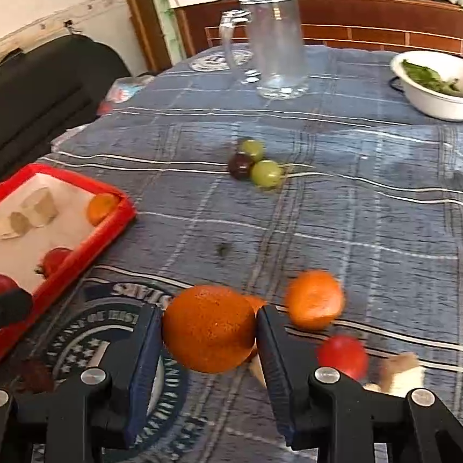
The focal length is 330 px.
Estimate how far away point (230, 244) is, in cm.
26.3
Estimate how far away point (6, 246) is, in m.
0.31
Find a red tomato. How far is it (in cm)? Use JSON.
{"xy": [342, 352], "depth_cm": 15.4}
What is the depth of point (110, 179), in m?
0.38
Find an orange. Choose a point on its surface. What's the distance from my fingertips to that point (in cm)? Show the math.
Where the fingertips would meet: at (209, 319), depth ≈ 12.9 cm
Orange: at (208, 323), depth ≈ 11.0 cm
Ahead = object depth - fingertip depth = 11.0 - 12.9 = -1.9 cm
Right of the fingertips ≈ -0.1 cm
Down from the fingertips ≈ -0.4 cm
Straight-line distance = √(ahead² + right² + down²) = √((-1.9)² + (-0.1)² + (-0.4)²) = 1.9 cm
